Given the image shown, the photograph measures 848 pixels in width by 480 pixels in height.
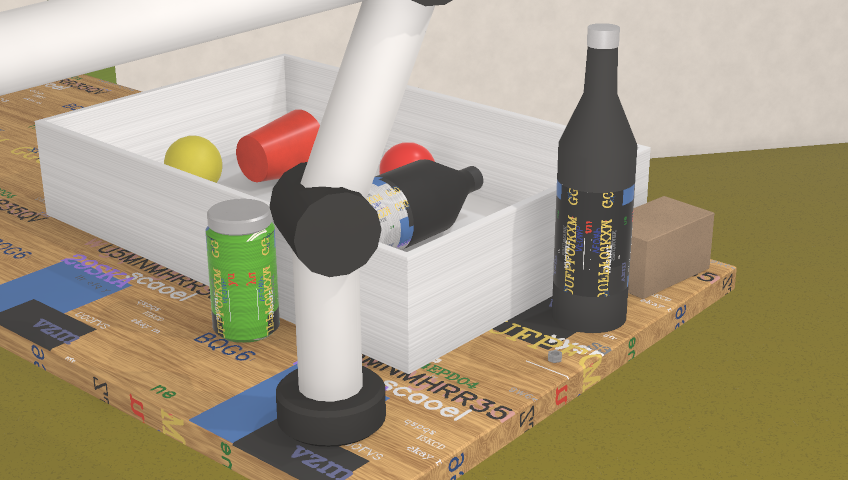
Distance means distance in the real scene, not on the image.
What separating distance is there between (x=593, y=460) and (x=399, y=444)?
1.540 metres

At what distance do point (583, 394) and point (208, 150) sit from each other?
1.428m

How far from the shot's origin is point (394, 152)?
1594 mm

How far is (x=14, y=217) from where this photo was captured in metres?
1.587

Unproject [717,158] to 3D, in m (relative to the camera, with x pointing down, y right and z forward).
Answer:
(-0.262, 0.945, 4.203)

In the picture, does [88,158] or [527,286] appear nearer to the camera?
[527,286]

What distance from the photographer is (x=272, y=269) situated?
50.04 inches

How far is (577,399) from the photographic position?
2807 millimetres

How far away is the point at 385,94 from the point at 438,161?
648 millimetres

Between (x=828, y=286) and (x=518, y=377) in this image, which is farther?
(x=828, y=286)

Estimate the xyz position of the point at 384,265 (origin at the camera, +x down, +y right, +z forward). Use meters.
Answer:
(0.024, -0.036, 1.204)

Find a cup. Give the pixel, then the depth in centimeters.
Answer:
(277, 146), 162.9 centimeters

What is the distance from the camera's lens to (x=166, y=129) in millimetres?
1689

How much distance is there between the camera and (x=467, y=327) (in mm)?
1279

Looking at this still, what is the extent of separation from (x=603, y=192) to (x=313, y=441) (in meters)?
0.367

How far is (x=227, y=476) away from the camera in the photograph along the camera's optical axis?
8.342ft

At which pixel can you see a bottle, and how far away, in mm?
(595, 198), 1245 mm

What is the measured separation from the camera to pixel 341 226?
3.411 ft

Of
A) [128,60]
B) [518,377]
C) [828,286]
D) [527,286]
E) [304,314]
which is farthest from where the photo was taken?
[828,286]
